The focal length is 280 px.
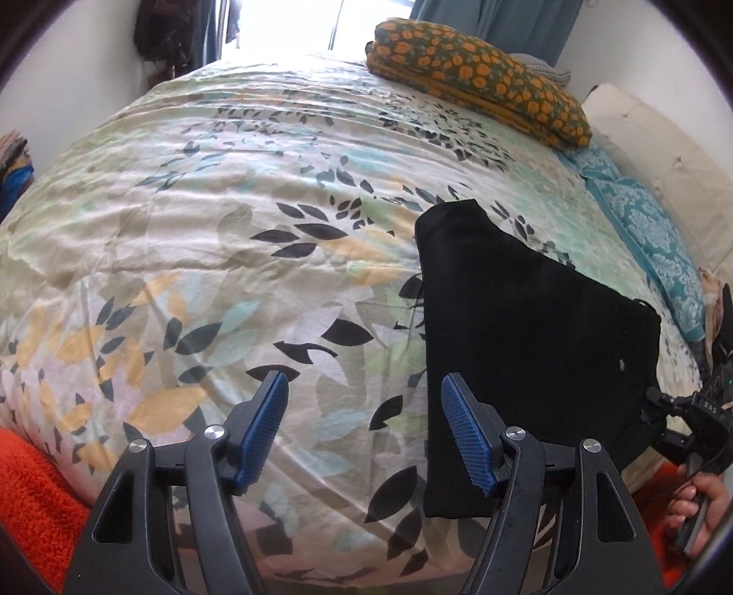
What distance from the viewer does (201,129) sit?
1.125ft

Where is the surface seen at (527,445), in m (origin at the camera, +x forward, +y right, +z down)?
(0.065, 0.049, 0.042)

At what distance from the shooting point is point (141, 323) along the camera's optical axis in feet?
0.510

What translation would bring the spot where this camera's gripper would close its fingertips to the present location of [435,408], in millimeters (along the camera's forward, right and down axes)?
(26, 43, 28)

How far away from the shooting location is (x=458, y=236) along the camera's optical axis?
0.229 metres

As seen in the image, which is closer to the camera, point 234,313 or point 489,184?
point 234,313

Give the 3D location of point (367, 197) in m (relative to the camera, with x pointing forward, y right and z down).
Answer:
(0.299, 0.005, -0.117)

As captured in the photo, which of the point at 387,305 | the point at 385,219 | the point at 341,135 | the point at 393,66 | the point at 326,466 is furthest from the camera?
the point at 393,66

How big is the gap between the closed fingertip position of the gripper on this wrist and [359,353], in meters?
0.059

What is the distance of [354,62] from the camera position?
91.8 cm

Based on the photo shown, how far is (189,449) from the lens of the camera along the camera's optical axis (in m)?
0.062

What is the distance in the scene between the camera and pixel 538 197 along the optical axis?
1.614 ft

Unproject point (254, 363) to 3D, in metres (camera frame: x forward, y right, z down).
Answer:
(0.166, -0.068, 0.038)

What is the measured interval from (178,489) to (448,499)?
15.0 centimetres

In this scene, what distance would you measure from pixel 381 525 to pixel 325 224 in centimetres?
24.5

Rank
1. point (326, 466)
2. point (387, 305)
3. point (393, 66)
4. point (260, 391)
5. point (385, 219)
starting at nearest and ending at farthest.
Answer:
point (260, 391) < point (326, 466) < point (387, 305) < point (385, 219) < point (393, 66)

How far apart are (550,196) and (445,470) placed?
65.6 centimetres

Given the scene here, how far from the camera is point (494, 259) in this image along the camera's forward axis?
21.6cm

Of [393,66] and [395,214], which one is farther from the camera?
[393,66]

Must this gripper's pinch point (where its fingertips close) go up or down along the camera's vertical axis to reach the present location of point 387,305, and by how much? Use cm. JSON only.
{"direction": "up", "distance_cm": 3.2}

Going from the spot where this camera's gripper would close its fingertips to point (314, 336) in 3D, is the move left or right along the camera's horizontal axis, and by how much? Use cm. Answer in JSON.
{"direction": "left", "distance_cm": 3.2}

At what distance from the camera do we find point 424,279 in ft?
0.716

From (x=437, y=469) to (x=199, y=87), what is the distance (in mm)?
874

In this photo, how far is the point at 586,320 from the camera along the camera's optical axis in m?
0.198

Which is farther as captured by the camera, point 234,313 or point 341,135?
point 341,135

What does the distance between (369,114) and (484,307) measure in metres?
0.498

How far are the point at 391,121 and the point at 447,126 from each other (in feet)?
0.741
